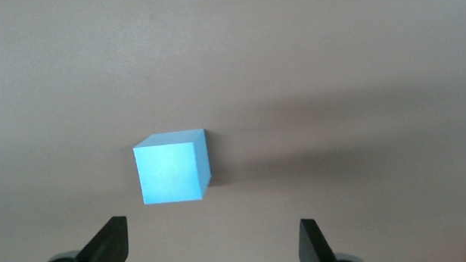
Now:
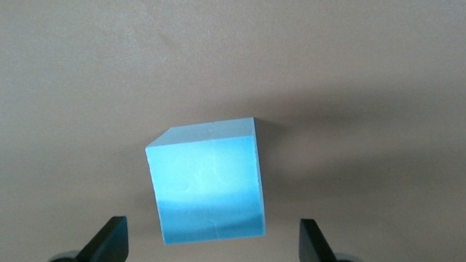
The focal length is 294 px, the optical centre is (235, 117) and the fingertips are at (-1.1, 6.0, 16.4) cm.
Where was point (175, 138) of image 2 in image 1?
[154, 142]
